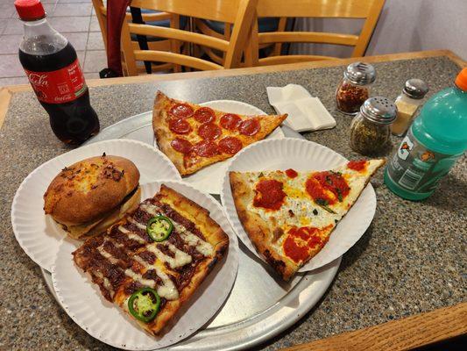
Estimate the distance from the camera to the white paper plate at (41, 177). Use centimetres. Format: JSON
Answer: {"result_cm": 62.6}
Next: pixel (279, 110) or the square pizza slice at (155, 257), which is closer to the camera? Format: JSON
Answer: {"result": "square pizza slice at (155, 257)"}
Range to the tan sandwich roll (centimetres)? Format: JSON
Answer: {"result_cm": 57.8}
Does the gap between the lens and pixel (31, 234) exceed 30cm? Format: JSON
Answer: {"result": true}
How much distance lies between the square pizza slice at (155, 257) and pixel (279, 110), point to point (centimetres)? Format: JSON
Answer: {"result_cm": 36.4}
